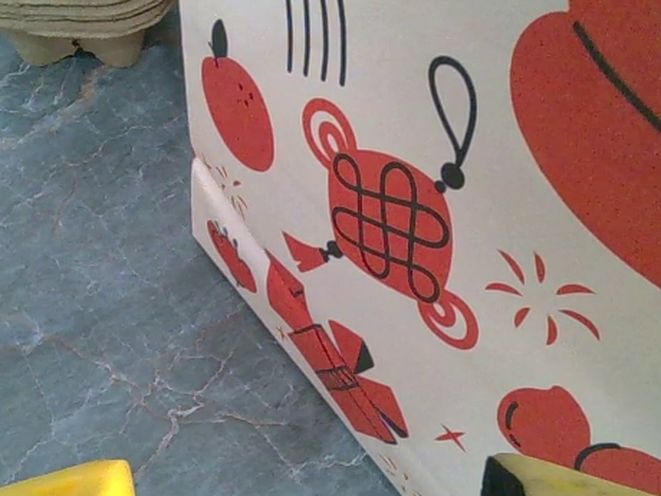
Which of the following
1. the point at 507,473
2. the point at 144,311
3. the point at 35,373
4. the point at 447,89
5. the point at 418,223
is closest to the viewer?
the point at 507,473

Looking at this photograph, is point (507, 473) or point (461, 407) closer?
point (507, 473)

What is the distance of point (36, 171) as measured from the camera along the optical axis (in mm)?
264

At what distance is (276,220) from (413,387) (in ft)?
0.22

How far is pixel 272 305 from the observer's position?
216mm

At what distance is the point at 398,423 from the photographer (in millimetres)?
181

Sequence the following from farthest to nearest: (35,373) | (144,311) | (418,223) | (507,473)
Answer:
(144,311), (35,373), (418,223), (507,473)

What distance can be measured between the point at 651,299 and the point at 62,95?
0.939 feet

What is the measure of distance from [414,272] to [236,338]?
0.12 meters

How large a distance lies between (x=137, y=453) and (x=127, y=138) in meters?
0.15

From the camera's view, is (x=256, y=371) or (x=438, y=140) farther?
(x=256, y=371)

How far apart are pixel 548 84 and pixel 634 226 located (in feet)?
0.09

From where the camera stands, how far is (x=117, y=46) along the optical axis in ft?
0.94

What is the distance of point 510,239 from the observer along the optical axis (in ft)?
0.37

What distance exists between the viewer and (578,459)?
0.12 m

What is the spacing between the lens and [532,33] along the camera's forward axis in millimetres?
92

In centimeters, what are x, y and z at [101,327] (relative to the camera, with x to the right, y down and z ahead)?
(-9.7, 3.4, 23.3)

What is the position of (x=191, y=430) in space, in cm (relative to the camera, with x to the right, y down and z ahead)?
(-5.5, 7.3, 21.9)

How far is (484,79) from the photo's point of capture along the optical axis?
0.10 m

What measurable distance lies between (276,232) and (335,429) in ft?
0.31

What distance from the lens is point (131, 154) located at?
0.28 meters

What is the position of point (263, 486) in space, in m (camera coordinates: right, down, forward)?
(-0.026, 0.093, 0.214)

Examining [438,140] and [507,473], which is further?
[438,140]
